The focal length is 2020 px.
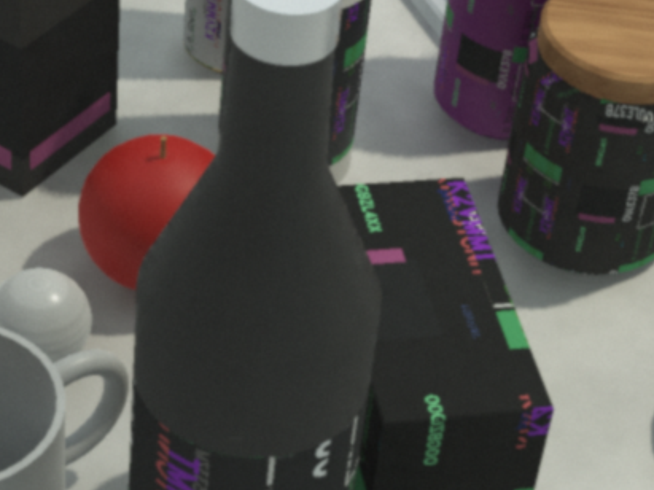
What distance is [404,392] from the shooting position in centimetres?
74.7

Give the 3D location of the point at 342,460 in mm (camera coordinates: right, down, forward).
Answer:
(5, 69, 647)

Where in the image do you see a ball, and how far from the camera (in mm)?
(43, 311), 820 mm

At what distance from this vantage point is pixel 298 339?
597 millimetres

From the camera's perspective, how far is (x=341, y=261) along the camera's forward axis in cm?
60.0

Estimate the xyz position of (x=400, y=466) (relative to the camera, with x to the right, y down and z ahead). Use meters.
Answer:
(0.027, 0.083, 0.752)

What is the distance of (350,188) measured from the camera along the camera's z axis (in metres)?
0.830

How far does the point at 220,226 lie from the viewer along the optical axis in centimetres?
58.8

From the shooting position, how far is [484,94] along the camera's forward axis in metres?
0.969

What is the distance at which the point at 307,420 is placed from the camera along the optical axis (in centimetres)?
61.8

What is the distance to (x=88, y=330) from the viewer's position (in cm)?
83.7
